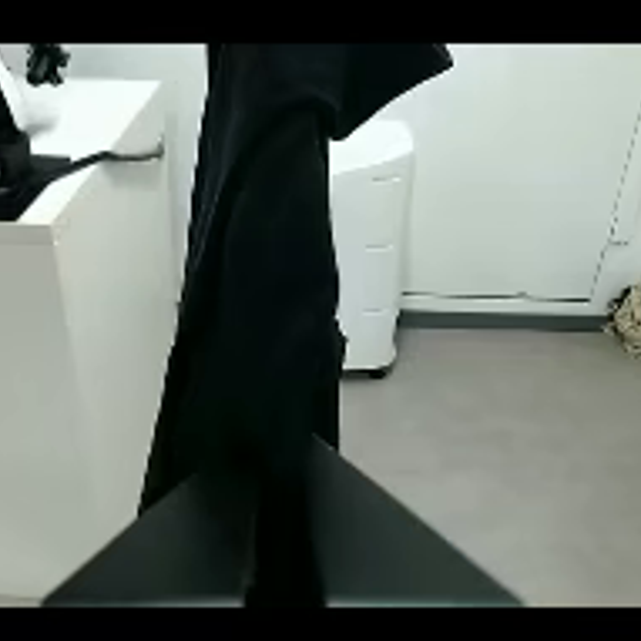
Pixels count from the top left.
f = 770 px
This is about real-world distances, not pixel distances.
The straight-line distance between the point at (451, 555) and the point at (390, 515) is 0.015 m.
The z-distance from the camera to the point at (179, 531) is 0.112 m.
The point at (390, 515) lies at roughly 0.122 m from the camera.
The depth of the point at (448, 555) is 0.109 m.
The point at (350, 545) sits 0.110 m from the camera.
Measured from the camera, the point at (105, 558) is 0.102 m away.
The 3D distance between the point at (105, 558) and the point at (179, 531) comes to 0.013 m.
